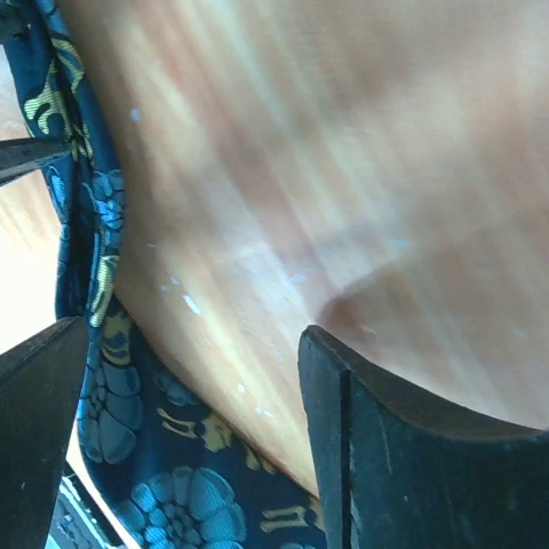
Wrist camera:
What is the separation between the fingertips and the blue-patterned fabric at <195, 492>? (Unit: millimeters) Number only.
78
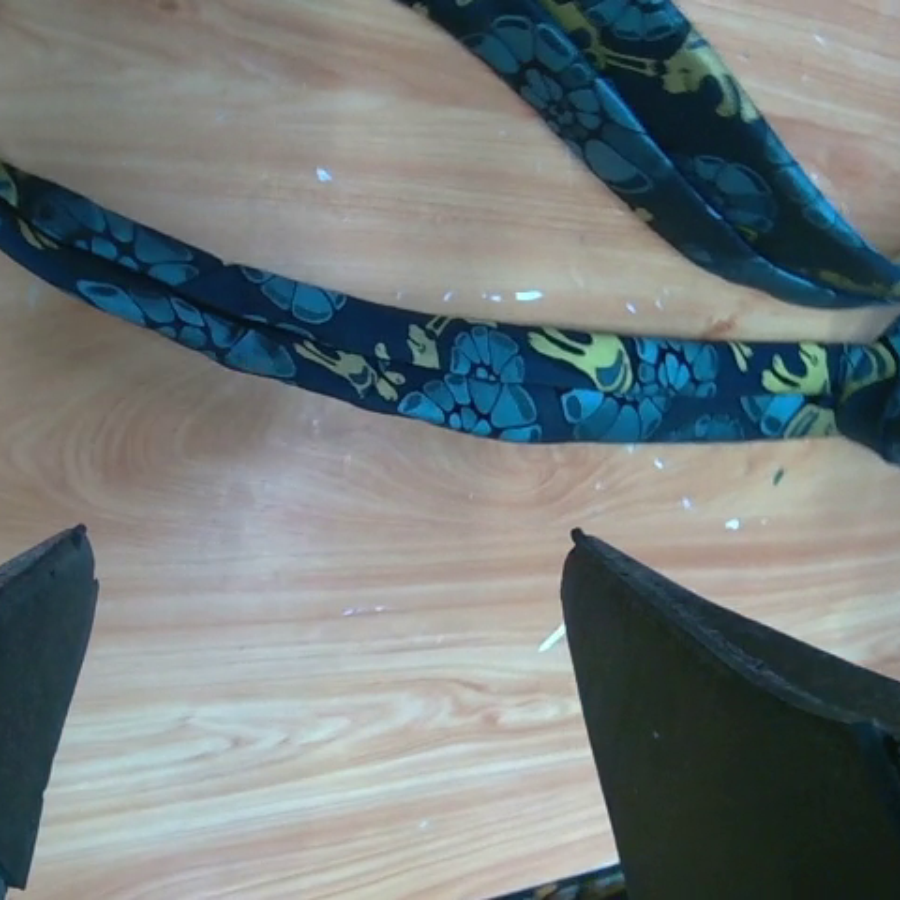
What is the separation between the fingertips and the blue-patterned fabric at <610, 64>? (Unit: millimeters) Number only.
135
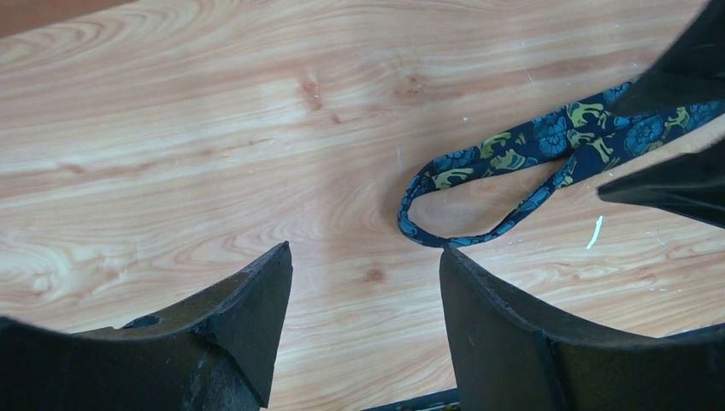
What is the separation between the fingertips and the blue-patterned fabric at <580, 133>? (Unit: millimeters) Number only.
283
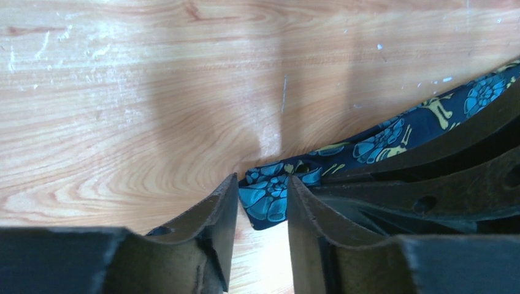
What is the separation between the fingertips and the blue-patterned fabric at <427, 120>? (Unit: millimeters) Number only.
132
